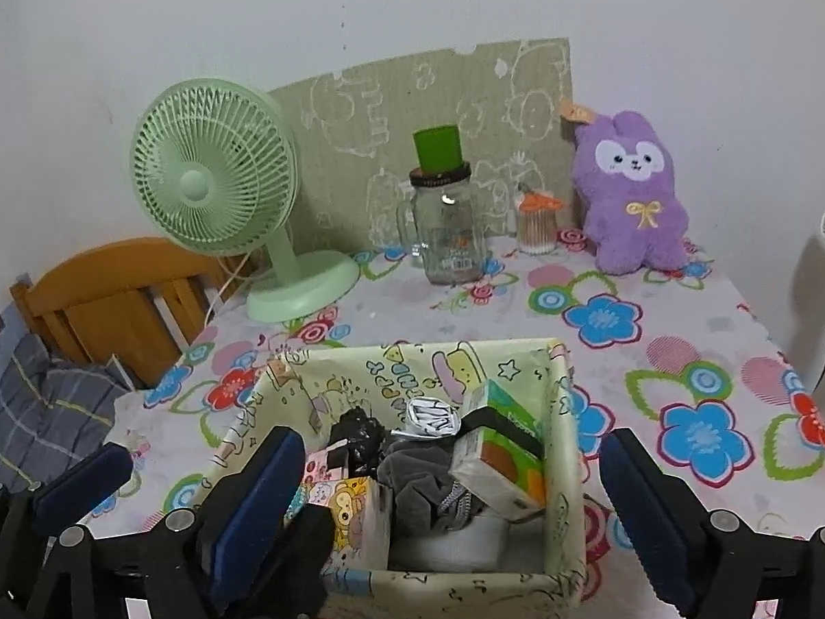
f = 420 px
the green desk fan at (212, 148) to the purple plush bunny at (623, 173) dist ... 46 cm
the green lid at (437, 145) width ... 5 cm
the pale fabric storage box at (303, 393) distance from the green lid at (437, 145) ... 30 cm
closer to viewer the green lid at (437, 145) vs the pale fabric storage box at (303, 393) ... The pale fabric storage box
deeper object, the green desk fan at (212, 148) vs the purple plush bunny at (623, 173) ... The purple plush bunny
